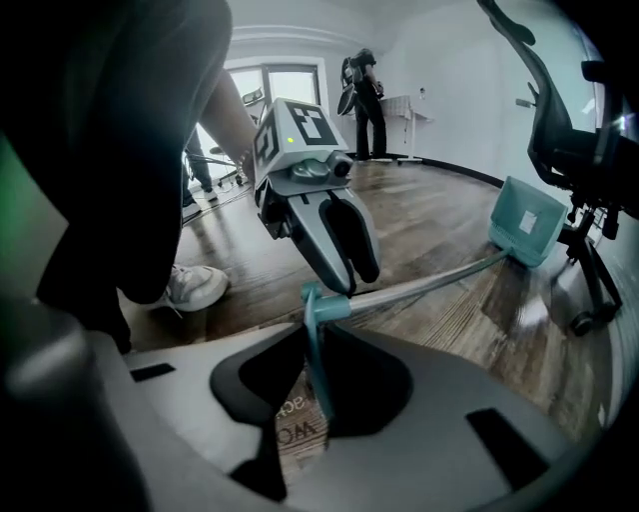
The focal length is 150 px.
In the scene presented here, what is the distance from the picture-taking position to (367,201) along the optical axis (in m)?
0.69

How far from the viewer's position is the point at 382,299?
0.13 meters

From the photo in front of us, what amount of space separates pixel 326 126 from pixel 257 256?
368 mm

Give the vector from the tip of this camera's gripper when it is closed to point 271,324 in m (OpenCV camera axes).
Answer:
(-0.078, 0.079, 0.141)

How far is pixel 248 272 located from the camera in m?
0.37

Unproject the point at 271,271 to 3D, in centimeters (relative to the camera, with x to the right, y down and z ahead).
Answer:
(-11.7, 5.1, 36.0)

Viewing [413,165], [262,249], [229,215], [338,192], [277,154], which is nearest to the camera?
[277,154]

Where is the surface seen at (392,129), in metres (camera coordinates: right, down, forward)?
(1.307, -2.126, 2.050)

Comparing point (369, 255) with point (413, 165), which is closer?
point (369, 255)

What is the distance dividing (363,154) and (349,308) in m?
2.61

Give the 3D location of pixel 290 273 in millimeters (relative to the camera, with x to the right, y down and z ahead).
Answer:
(-67, 54, 350)

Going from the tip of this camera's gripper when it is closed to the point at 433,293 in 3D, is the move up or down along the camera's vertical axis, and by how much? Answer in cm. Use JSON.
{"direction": "down", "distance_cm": 3.3}

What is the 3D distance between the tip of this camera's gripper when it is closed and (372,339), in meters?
0.05

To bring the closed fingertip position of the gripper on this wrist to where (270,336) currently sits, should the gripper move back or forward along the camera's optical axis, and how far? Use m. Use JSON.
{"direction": "back", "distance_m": 0.028}

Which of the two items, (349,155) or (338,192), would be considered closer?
(338,192)

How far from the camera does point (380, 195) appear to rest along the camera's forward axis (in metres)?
0.75

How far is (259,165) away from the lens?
0.460 ft

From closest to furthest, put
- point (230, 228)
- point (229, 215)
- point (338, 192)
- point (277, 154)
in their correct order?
point (277, 154) < point (338, 192) < point (230, 228) < point (229, 215)

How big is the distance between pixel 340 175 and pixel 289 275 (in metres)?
0.25

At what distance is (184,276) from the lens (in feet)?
0.92

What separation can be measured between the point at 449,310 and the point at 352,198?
0.899ft

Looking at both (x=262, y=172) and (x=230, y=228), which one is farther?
(x=230, y=228)

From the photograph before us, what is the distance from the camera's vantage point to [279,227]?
189mm

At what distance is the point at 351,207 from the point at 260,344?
0.501 feet

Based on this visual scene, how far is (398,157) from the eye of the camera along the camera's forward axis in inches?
91.19

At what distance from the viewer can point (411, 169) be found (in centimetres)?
146.2

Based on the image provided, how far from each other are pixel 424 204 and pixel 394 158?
8.241ft
